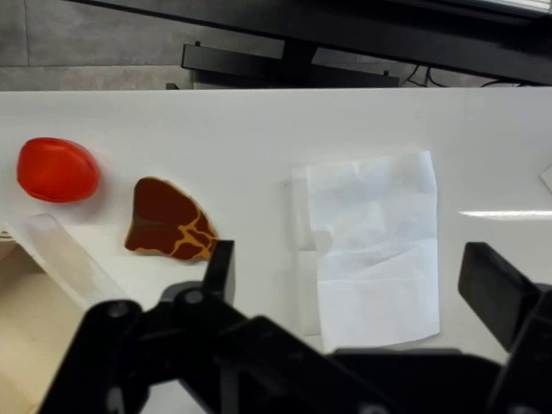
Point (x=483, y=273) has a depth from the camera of 14.5 centimetres.
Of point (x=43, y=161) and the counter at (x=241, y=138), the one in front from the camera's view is point (x=43, y=161).
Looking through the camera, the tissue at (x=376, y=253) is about 37.5 centimetres away.
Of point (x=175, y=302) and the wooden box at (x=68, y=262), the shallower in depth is point (x=175, y=302).
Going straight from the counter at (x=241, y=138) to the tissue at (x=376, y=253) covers 15.6 centimetres.
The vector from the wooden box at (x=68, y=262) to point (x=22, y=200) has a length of 7.9 centimetres.
